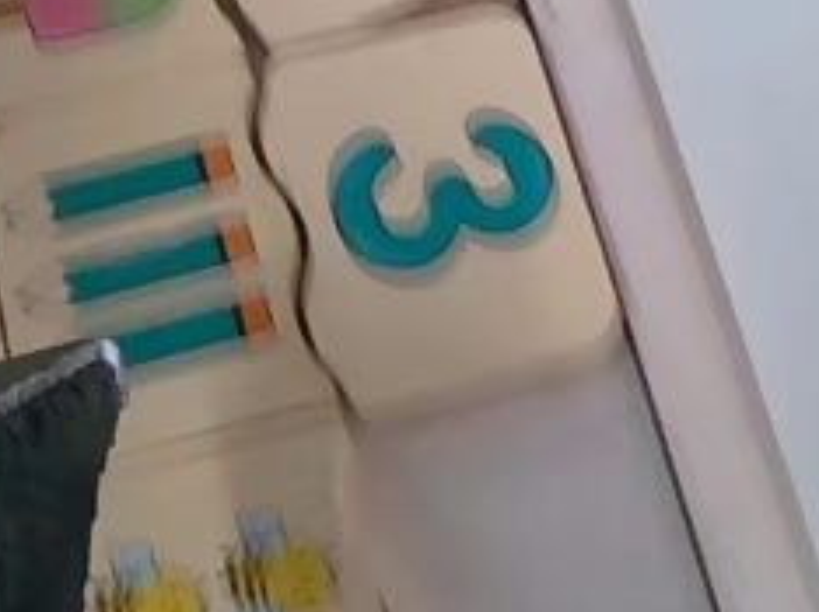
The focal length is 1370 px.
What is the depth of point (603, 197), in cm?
13.1
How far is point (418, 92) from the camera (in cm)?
13.3
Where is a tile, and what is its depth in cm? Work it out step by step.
Position in the image: (460, 281)
Edges: (388, 37), (482, 388)
Apparent span = √((482 - 388)² + (388 - 37)²) = 363 px
Real span ≈ 3.6 cm
Depth = focal length × real span / apparent span = 1370 × 3.6 / 363 = 13.6 cm
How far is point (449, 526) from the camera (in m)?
0.121
